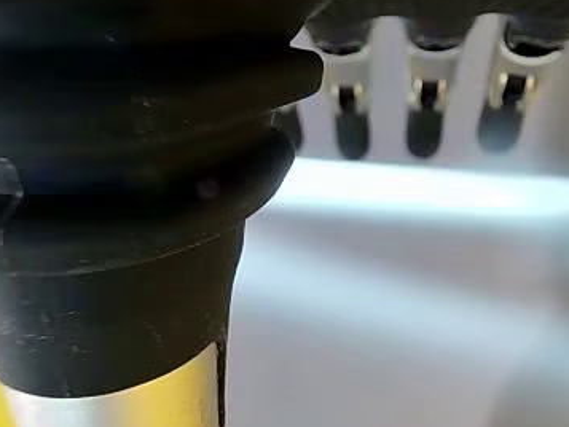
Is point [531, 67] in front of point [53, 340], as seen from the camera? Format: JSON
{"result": false}
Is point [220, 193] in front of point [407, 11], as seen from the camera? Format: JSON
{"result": true}
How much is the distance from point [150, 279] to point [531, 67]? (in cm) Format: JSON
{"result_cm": 13.6}
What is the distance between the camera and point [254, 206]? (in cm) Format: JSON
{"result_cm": 7.2}
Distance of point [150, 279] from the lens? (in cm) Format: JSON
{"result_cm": 7.1}
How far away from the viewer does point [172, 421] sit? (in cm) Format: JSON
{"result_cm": 8.6}
